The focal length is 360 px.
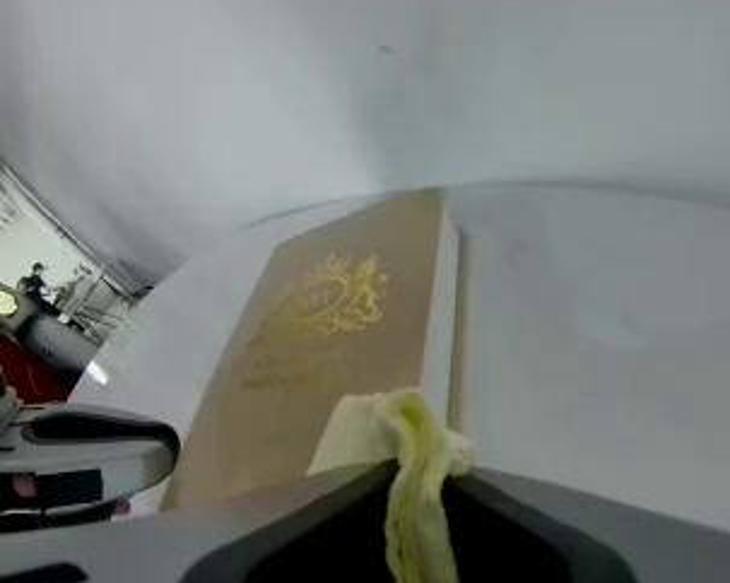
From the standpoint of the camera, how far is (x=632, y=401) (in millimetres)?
126

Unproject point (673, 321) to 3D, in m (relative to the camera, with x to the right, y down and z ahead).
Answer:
(0.141, 0.015, 0.132)

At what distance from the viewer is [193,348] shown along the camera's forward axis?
0.371 m

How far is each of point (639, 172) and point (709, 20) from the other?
4.02 inches

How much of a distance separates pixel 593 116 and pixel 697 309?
5.08 inches

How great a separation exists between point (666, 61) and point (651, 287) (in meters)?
0.122

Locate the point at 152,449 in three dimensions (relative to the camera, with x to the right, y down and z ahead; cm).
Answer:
(-12.2, 8.8, 19.0)

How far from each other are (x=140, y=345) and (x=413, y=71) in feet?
1.556

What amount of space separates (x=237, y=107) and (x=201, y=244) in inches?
21.04

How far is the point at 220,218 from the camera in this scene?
0.634 meters

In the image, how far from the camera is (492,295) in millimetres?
203

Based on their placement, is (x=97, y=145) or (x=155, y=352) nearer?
(x=155, y=352)

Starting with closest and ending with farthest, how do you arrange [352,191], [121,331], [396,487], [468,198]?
[396,487], [468,198], [352,191], [121,331]

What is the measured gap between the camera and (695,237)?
0.483ft

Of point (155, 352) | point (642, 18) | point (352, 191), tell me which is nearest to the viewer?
point (642, 18)

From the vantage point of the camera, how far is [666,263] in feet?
0.490

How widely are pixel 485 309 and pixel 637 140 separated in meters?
0.142

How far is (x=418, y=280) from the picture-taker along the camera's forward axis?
178 mm

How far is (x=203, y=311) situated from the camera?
413 mm

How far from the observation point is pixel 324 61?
25.9 centimetres

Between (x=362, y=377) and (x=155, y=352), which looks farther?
(x=155, y=352)

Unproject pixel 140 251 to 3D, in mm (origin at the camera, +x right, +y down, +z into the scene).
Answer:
(-878, -149, 1346)
